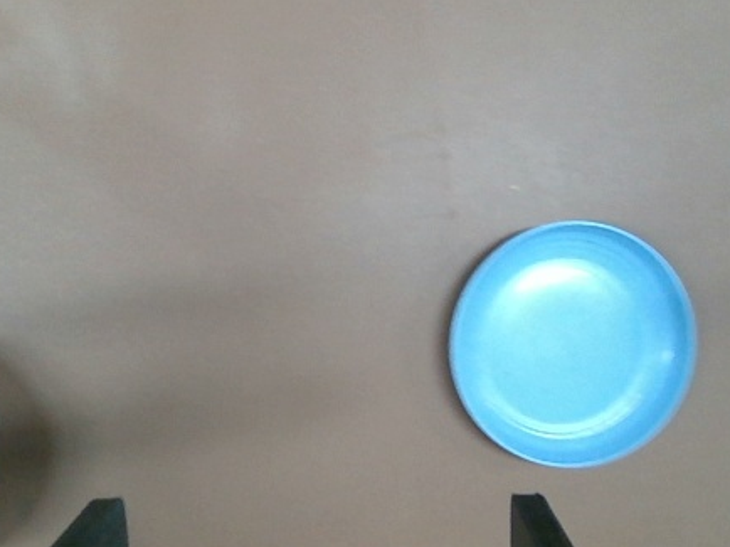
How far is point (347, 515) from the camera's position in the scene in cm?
53.7

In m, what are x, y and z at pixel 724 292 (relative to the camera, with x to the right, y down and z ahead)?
(0.300, 0.015, 0.542)

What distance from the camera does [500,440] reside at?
1.719ft

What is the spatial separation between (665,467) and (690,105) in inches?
11.89

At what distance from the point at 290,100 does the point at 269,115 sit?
0.066 feet

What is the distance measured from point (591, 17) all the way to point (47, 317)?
49.7 cm

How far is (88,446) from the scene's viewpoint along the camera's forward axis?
1.718 ft

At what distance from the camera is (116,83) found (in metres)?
0.506

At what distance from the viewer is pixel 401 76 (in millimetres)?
517

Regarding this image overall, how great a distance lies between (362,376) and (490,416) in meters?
0.108

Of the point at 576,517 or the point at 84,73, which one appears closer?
the point at 84,73

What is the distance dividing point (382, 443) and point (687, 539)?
10.79 inches

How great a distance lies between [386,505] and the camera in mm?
538

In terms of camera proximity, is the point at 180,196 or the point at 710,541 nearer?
the point at 180,196

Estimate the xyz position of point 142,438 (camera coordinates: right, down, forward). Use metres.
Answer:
(-0.181, 0.133, 0.526)

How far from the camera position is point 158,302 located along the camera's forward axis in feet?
1.704

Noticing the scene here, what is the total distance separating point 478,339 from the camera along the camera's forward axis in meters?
0.526

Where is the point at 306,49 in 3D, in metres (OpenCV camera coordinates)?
(-0.046, -0.177, 0.512)

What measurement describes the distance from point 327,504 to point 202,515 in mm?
102

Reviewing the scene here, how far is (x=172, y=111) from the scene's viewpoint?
0.510m
